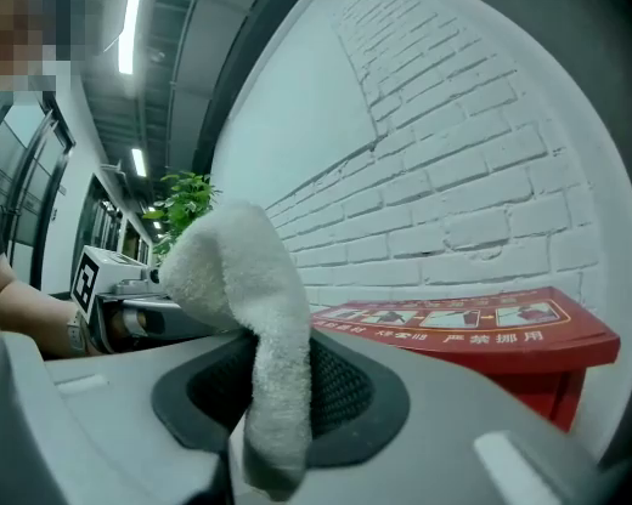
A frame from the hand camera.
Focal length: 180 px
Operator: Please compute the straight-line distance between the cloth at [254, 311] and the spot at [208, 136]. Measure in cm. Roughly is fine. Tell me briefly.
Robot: They're about 363 centimeters apart.
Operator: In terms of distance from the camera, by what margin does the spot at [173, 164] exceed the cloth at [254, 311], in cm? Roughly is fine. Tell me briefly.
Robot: by 272 centimeters
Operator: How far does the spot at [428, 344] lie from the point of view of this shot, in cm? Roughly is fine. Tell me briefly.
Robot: Its depth is about 14 centimeters.
